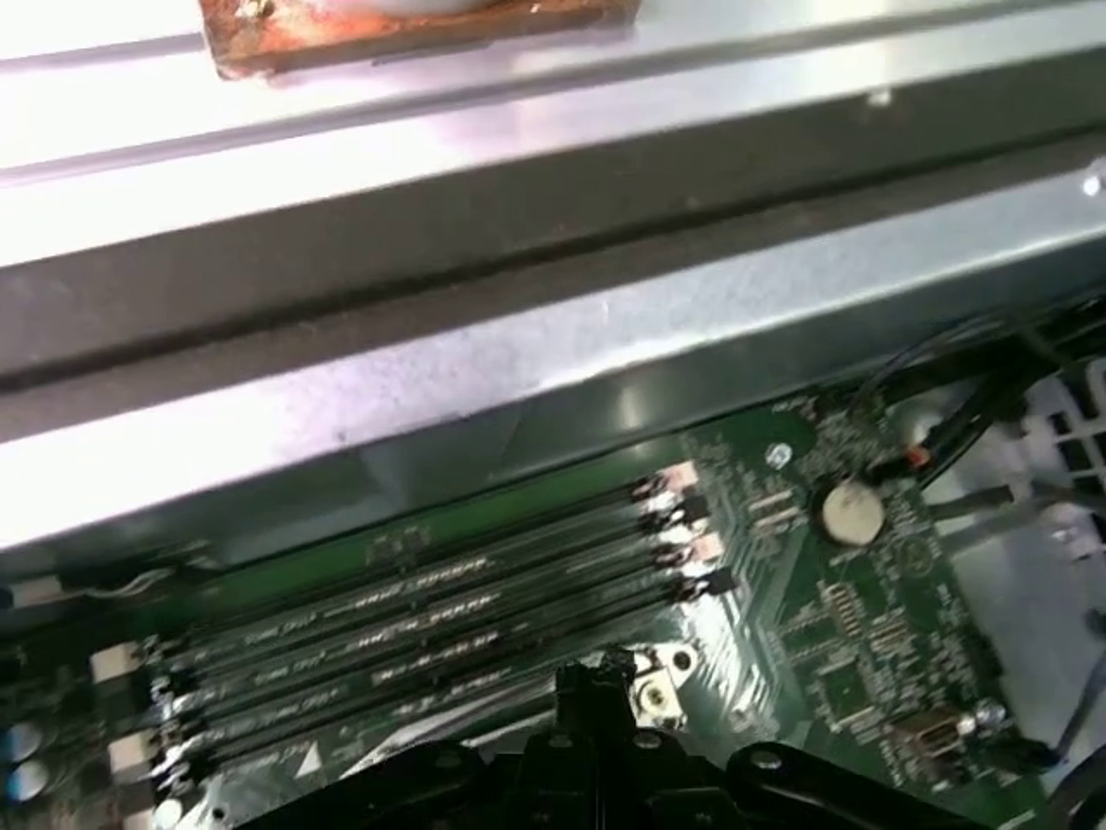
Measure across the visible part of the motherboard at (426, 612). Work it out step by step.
Actual size: about 25.5 cm
Edge pixels: (90, 612), (968, 612)
Apparent size = 968 - 90 = 878 px
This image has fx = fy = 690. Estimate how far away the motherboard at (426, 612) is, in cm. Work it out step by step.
Distance from the camera = focal length * actual size / apparent size = 690 * 25.5 / 878 = 20.0 cm
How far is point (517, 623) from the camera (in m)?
0.190
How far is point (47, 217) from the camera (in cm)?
20.6
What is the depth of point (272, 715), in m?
0.175
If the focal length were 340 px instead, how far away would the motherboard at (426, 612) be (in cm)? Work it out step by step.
Distance from the camera = focal length * actual size / apparent size = 340 * 25.5 / 878 = 9.9 cm
